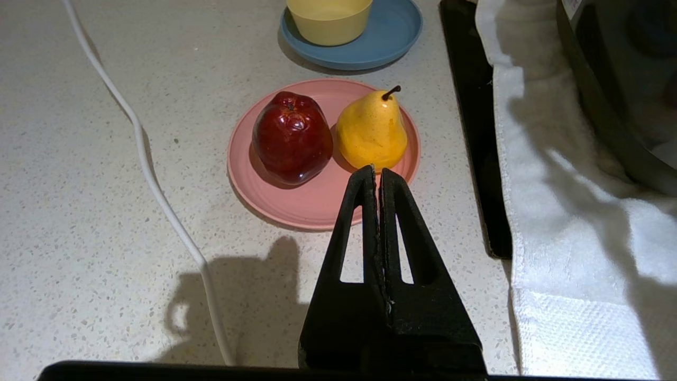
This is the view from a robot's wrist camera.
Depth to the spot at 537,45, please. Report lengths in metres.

0.477 m

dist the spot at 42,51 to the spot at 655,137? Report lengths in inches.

29.9 in

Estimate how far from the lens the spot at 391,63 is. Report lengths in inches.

19.3 in

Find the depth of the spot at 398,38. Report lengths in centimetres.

50.5 cm

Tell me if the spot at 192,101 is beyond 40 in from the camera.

no

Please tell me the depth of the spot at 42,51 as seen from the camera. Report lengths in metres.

0.498 m

